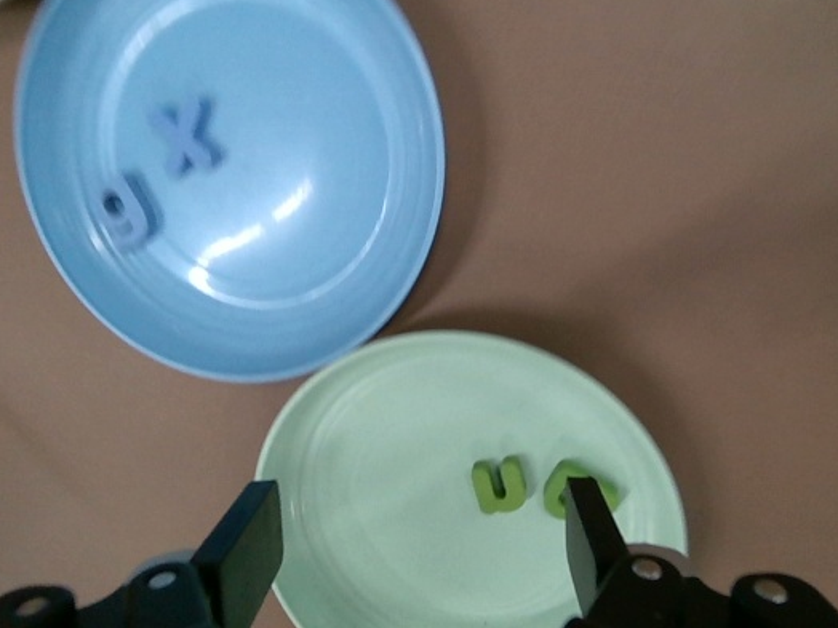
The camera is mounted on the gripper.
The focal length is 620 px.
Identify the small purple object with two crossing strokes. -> It is a letter X.
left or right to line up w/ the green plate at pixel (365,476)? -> left
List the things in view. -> In view are a blue plate with two purple letter shapes, a pale green plate with two green letter shapes, a brown surface, and the black jaws of a gripper.
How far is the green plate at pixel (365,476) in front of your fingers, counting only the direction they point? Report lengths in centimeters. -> 13.6
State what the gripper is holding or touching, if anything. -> The gripper doesn't appear to be holding anything, as its jaws are wide open.
